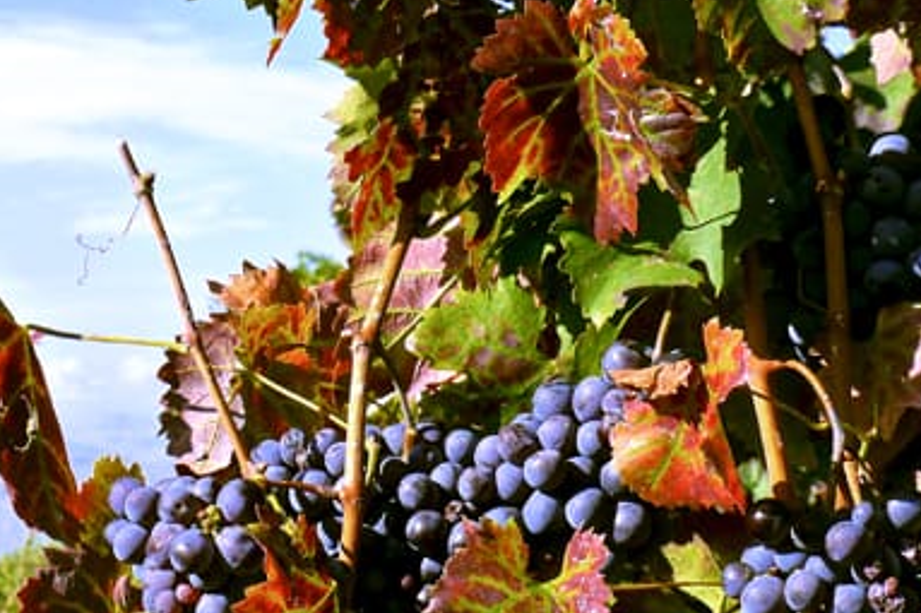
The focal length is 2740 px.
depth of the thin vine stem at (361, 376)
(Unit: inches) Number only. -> 41.8
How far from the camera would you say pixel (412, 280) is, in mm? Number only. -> 1151
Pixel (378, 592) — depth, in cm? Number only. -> 105.7
